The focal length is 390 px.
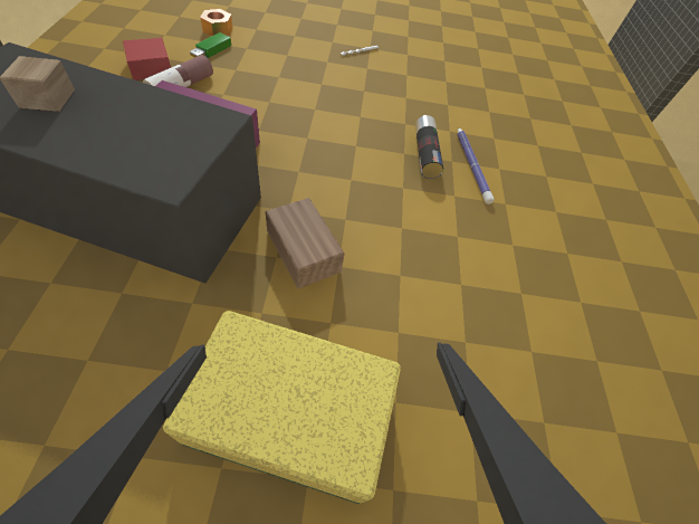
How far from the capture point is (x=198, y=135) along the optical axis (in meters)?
0.249

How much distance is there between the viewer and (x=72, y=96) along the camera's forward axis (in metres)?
0.257

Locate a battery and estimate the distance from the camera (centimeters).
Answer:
[429, 148], 36.5 centimeters

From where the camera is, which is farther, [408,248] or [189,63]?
[189,63]

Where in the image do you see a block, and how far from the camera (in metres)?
[304, 243], 0.279 metres

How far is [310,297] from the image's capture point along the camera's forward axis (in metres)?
0.284

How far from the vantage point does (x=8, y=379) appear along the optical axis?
23.1 centimetres

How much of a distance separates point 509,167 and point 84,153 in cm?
36.1

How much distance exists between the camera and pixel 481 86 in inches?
18.77

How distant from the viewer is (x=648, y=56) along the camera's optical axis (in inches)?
52.92

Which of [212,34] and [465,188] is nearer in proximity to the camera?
[465,188]

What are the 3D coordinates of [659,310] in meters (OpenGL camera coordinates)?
(0.250, -0.039, -0.313)

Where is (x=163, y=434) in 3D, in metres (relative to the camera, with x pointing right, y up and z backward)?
(-0.107, -0.099, -0.224)

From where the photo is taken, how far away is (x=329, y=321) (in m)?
0.275

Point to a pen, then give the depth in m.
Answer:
(475,167), 0.377 m

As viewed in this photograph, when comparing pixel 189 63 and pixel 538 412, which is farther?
pixel 189 63

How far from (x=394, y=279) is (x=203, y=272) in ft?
0.460

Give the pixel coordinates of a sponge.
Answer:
(289, 407)

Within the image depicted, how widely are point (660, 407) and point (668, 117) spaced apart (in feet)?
8.350

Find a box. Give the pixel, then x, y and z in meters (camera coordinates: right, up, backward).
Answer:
(126, 168), at (-0.129, 0.055, -0.226)

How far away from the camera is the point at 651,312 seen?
12.24 inches

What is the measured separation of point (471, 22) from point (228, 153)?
1.648 feet
